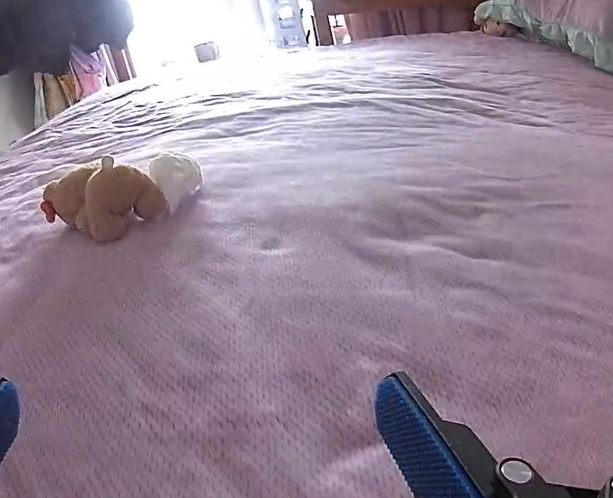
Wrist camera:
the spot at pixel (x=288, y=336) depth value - 10 inches
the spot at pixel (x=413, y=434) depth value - 4 inches
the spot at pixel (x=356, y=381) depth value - 9 inches
